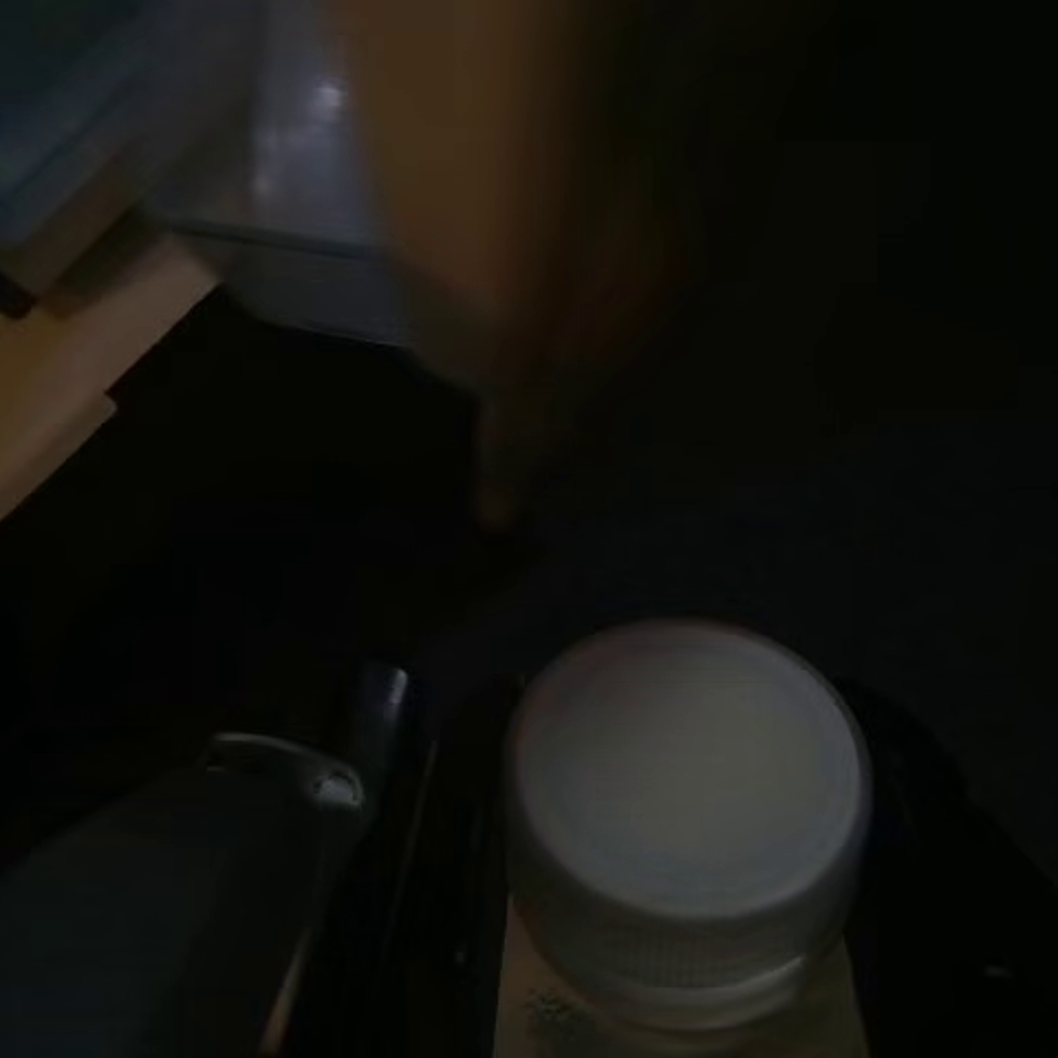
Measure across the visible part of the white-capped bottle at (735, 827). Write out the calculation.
Physical size ≈ 3.0 cm
Opposite edges: (510, 827), (867, 827)
Apparent size = 867 − 510 = 357 px
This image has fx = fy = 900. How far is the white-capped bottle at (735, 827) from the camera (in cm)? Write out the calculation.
Distance from the camera = focal length × physical size / apparent size = 900 × 3.0 / 357 = 7.6 cm
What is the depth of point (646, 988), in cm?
7.3
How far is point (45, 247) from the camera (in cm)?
43.9
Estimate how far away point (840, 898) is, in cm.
7.4
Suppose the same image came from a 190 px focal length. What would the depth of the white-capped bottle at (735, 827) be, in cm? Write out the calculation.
Distance from the camera = focal length × physical size / apparent size = 190 × 3.0 / 357 = 1.6 cm
